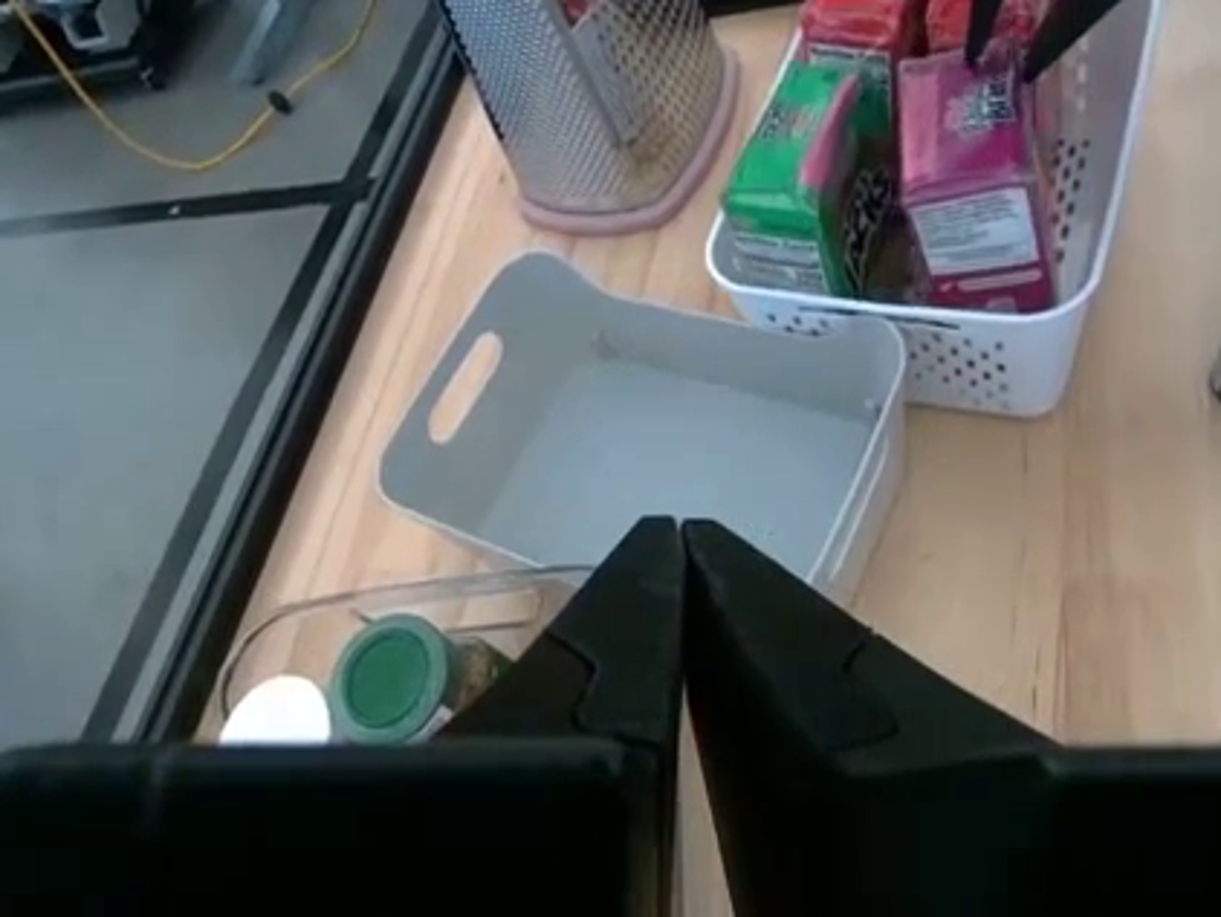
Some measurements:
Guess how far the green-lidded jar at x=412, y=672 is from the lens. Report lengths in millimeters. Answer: 307 millimeters
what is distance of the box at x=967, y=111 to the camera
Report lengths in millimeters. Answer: 326 millimeters
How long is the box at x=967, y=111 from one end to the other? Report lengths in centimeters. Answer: 9.5 centimeters
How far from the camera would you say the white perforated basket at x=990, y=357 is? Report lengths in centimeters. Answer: 35.7 centimeters
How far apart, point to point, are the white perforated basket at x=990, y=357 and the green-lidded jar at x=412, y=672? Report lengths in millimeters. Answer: 242 millimeters
